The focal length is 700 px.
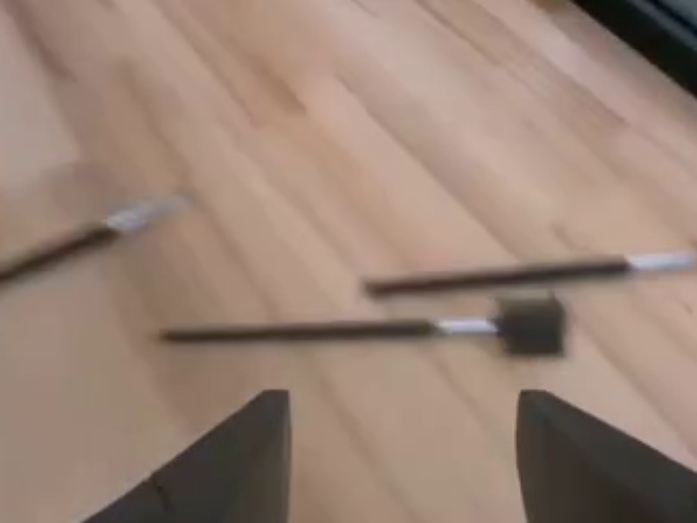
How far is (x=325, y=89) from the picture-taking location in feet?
1.10

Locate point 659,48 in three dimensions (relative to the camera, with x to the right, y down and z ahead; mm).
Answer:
(149, -102, 340)

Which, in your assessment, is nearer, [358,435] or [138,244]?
[358,435]

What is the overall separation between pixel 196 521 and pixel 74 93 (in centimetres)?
31.1

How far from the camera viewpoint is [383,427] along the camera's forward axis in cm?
24.3

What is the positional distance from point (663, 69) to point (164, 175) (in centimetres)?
24.0

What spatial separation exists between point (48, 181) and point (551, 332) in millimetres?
219

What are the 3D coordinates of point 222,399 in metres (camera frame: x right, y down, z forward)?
(-0.045, 0.050, 0.248)

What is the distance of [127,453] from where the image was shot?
23.7 centimetres

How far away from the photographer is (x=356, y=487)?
0.23 meters

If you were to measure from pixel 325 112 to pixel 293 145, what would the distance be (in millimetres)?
24

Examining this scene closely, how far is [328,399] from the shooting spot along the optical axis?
0.25 meters

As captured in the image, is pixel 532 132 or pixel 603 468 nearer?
pixel 603 468

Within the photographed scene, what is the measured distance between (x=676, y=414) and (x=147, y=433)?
187 millimetres

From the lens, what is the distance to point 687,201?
11.75 inches

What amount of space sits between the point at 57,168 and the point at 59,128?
25 mm

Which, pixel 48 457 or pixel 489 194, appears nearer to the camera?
pixel 48 457

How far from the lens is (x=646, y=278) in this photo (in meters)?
0.28

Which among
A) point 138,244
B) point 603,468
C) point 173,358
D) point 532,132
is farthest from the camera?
point 532,132

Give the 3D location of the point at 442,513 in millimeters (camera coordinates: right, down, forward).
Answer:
(31, 83, 226)

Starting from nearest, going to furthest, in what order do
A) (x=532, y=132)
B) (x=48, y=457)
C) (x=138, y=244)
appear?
1. (x=48, y=457)
2. (x=138, y=244)
3. (x=532, y=132)

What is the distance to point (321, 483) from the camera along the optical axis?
9.12 inches

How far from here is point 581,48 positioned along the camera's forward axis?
1.149ft
